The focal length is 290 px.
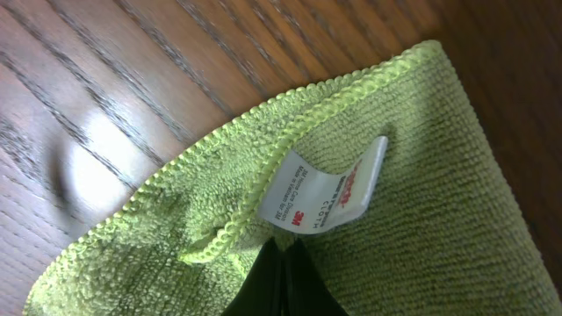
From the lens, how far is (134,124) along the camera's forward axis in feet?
0.290

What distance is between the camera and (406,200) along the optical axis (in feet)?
0.292

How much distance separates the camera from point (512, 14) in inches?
3.24

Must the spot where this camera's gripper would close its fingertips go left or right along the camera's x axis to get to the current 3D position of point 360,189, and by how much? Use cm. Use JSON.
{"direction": "right", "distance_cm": 2.4}

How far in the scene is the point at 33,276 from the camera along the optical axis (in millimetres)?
106

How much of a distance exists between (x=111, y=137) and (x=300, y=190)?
6.2 cm

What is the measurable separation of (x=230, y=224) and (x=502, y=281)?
8.6 cm

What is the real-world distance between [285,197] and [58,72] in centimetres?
7.7

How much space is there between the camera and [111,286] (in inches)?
3.75

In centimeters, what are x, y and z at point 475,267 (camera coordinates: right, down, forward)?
(6.1, 3.4, 8.8)

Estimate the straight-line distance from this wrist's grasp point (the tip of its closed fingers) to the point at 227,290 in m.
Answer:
0.022

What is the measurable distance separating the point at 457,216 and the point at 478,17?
2.33 inches

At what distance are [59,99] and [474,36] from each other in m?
0.126

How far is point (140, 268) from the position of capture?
0.316 feet

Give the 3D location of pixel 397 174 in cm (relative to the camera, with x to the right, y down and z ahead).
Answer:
(3.7, 0.5, 8.8)

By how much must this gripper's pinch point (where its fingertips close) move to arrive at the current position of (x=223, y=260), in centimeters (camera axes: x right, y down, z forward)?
(-1.8, 0.0, 0.2)

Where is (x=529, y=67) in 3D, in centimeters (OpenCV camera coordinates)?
(7.8, -2.8, 8.7)

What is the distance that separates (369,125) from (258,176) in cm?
3.7

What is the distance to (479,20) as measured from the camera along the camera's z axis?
0.270ft

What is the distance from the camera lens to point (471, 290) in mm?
89

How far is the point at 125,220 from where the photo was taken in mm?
93
